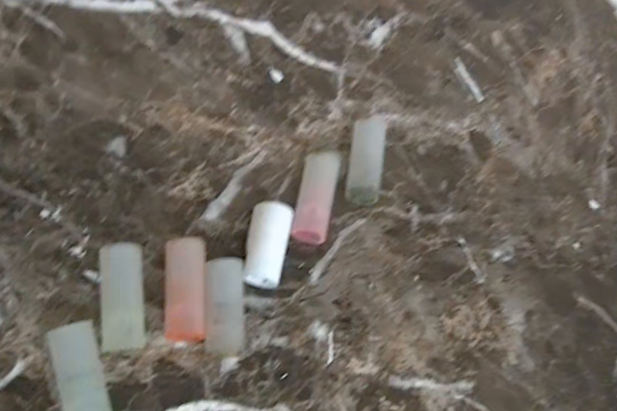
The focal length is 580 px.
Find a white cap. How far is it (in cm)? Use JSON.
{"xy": [271, 218], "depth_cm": 23.8}
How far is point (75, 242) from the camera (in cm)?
21.8
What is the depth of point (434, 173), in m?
0.295
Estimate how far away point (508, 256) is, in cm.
30.3
